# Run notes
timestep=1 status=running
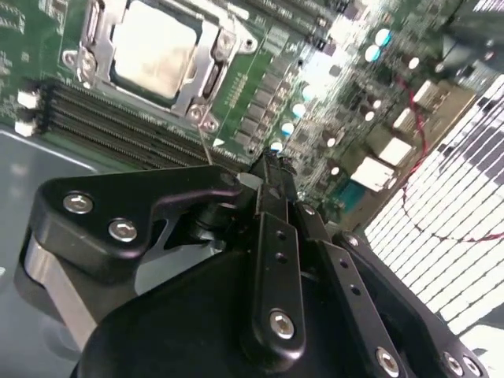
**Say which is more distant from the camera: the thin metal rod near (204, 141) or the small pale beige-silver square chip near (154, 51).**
The thin metal rod

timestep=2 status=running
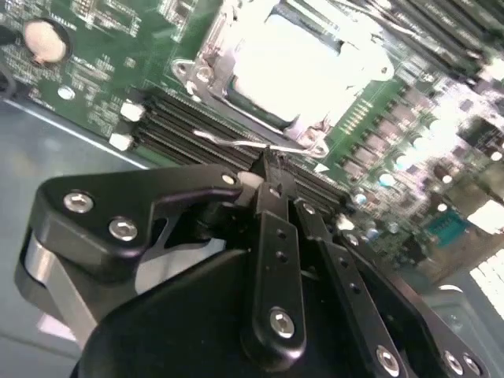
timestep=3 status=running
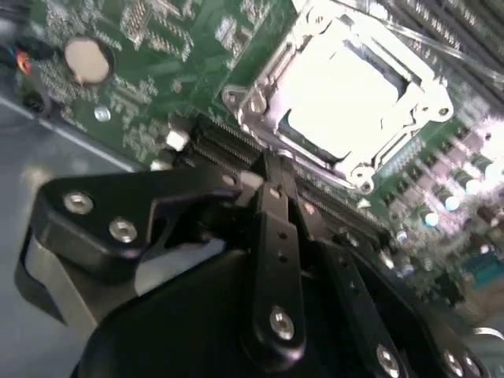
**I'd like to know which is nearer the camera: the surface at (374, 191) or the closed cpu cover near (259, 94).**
The closed cpu cover near (259, 94)

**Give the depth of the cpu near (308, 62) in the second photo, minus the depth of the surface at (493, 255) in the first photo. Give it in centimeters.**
3.7 cm

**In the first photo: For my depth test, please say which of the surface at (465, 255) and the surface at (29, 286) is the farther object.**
The surface at (465, 255)

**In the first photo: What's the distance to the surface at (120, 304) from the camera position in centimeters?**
6.5 cm

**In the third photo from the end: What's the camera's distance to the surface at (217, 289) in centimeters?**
7.2 cm

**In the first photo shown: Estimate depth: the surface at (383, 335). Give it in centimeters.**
7.1 cm

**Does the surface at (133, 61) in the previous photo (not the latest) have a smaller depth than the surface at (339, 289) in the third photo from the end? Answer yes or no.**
No

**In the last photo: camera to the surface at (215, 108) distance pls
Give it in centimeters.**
16.2 cm

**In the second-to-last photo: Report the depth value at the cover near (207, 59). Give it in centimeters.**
16.2 cm

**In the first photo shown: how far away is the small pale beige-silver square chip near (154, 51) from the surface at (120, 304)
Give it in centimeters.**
15.5 cm

